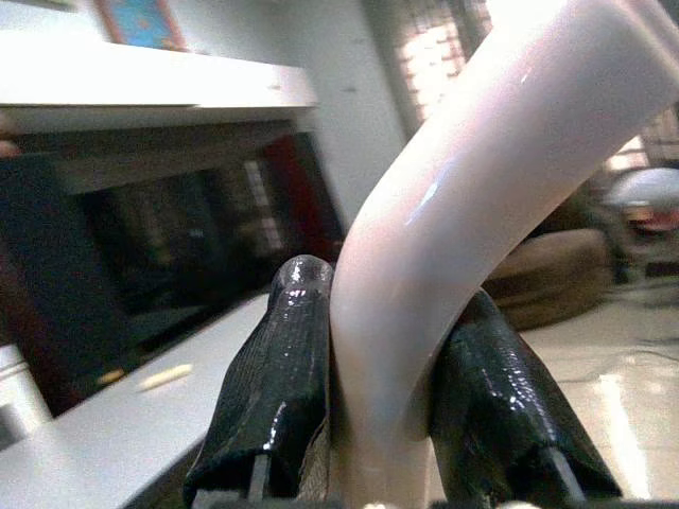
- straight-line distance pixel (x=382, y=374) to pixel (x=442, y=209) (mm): 27
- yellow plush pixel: not in view
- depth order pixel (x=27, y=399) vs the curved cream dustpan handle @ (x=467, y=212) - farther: pixel (x=27, y=399)
